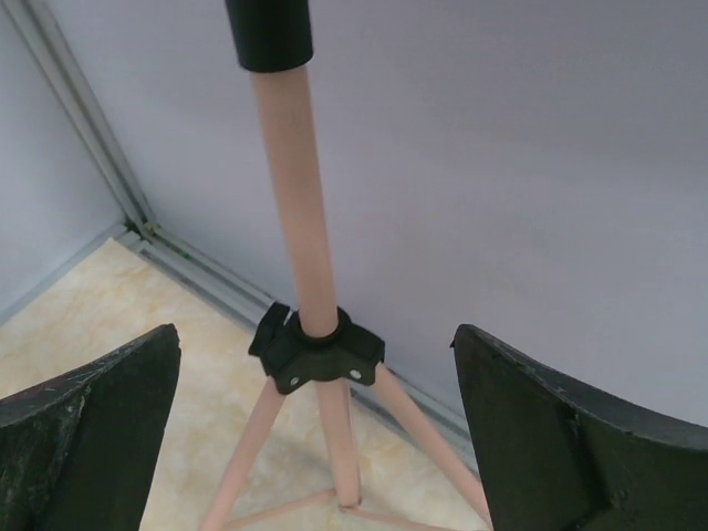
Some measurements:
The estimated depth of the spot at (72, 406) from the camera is 8.3 cm.
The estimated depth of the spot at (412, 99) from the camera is 27.0 cm.
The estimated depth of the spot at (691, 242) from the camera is 23.1 cm.
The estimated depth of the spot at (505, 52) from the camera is 22.0 cm.
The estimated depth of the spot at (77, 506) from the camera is 8.4 cm.
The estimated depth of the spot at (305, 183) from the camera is 17.6 cm.
